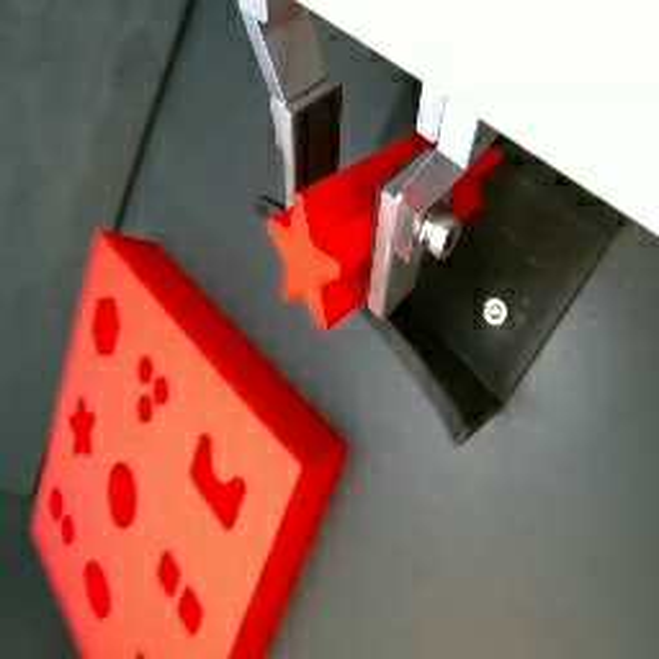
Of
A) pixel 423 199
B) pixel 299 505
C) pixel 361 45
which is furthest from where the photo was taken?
pixel 361 45

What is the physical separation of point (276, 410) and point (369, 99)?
150 millimetres

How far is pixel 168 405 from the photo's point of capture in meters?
0.263

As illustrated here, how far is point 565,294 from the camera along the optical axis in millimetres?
179

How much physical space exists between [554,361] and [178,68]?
0.330 meters

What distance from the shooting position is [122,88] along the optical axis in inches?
13.38

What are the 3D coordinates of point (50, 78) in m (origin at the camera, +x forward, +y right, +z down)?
(0.331, -0.225, -0.158)

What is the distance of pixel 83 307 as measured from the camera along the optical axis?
32.5cm

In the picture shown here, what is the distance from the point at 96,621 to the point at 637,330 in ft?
1.241

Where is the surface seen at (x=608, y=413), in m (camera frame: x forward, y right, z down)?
(0.175, 0.126, 0.027)

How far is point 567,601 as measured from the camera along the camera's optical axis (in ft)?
0.598

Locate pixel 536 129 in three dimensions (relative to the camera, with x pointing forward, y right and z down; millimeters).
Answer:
(67, 36, -25)

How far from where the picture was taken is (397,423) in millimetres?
229

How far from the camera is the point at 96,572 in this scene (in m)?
0.326

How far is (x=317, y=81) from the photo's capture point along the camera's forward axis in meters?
0.136

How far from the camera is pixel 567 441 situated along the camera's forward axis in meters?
0.184

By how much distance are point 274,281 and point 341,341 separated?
0.203 feet

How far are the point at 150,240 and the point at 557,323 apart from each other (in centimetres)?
31.5

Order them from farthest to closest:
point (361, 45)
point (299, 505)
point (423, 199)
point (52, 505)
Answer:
point (52, 505), point (361, 45), point (299, 505), point (423, 199)

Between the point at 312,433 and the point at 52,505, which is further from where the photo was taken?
the point at 52,505

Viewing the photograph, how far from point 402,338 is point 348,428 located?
91 mm

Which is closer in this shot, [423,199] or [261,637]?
[423,199]

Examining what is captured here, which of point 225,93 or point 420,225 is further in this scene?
point 225,93
